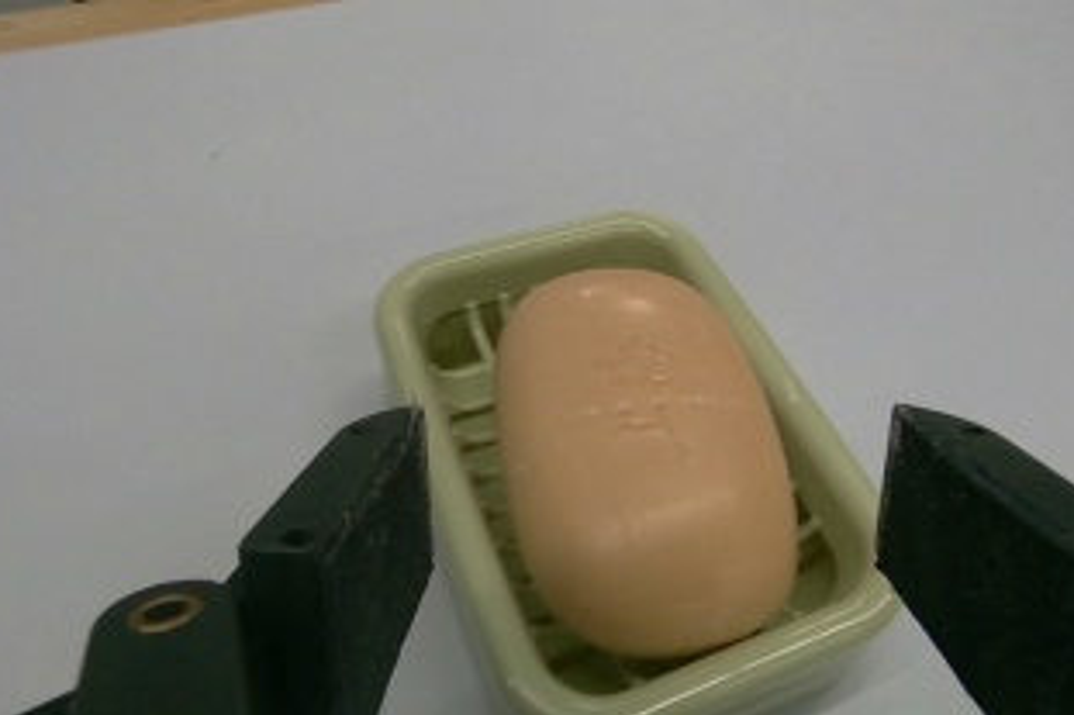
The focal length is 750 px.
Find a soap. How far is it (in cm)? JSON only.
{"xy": [644, 457], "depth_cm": 14.3}
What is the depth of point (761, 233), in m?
0.246
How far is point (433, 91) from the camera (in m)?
0.282
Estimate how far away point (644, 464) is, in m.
0.142
